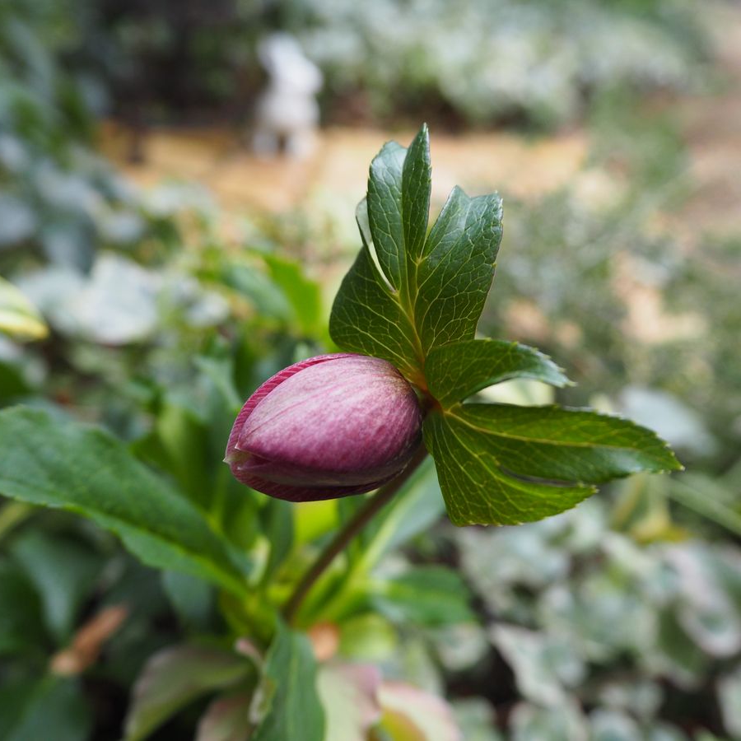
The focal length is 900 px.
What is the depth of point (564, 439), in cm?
13.6
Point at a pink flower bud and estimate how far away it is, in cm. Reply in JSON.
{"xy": [325, 430], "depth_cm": 13.2}
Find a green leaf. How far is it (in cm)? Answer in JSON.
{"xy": [90, 487], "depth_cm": 17.4}
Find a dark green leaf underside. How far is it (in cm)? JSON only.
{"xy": [532, 459], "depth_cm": 13.8}
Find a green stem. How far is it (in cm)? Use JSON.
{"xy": [349, 535], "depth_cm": 17.5}
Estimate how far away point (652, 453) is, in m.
0.13
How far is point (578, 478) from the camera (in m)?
0.13
